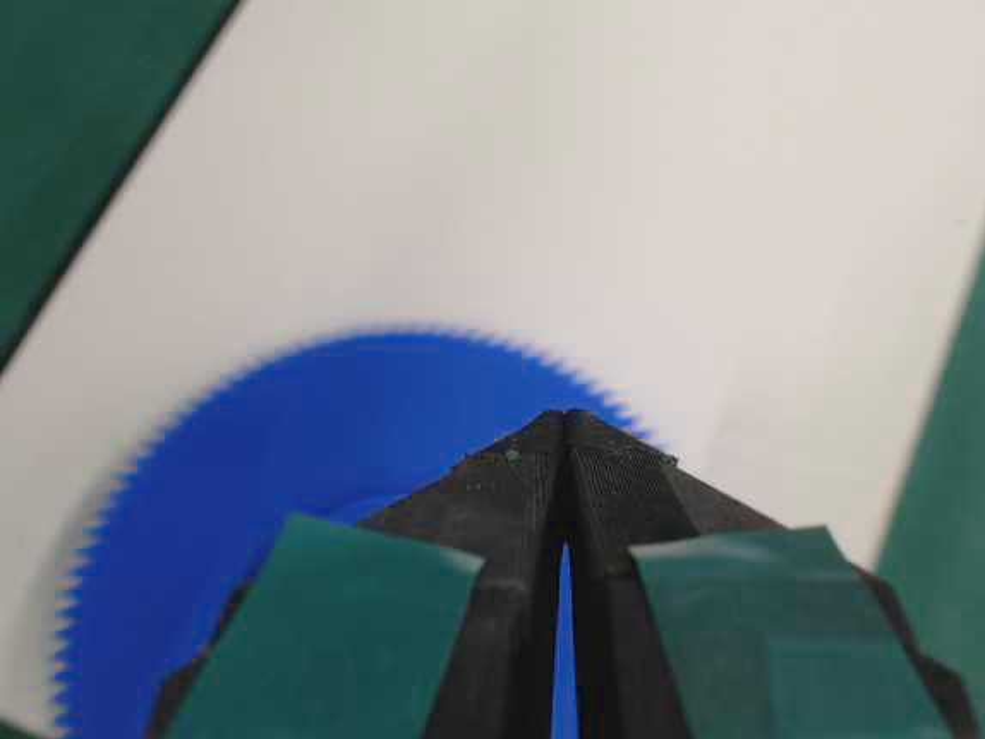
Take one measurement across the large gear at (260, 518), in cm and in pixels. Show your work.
Real span ≈ 12.5 cm
Edges: (58, 660), (509, 346)
Span in the image = √((509 − 58)² + (660 − 346)²) = 550 px
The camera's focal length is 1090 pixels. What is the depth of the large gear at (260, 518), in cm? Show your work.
Depth = focal length × real span / span in the image = 1090 × 12.5 / 550 = 24.8 cm
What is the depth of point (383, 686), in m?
0.07
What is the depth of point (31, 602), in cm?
24.5
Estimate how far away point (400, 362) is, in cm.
26.6
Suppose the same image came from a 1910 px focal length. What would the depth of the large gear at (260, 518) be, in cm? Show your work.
Depth = focal length × real span / span in the image = 1910 × 12.5 / 550 = 43.4 cm
